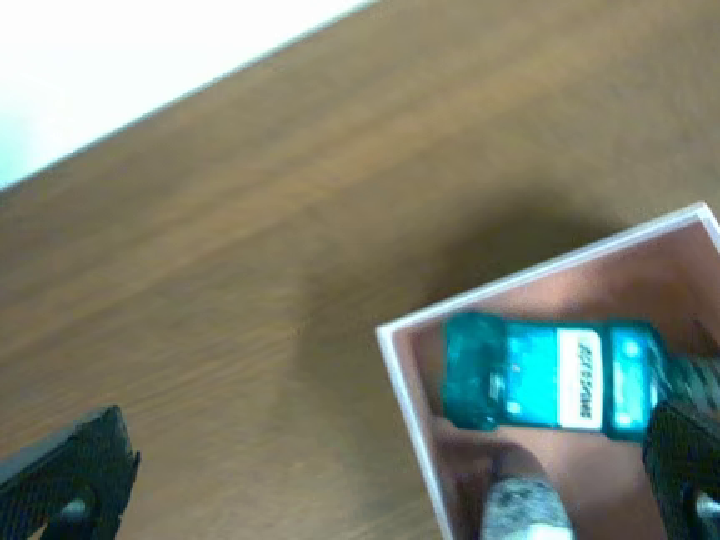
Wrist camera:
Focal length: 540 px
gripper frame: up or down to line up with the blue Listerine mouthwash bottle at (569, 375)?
Down
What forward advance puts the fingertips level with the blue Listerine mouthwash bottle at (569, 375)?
19.4 cm
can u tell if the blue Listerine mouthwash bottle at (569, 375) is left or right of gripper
Right
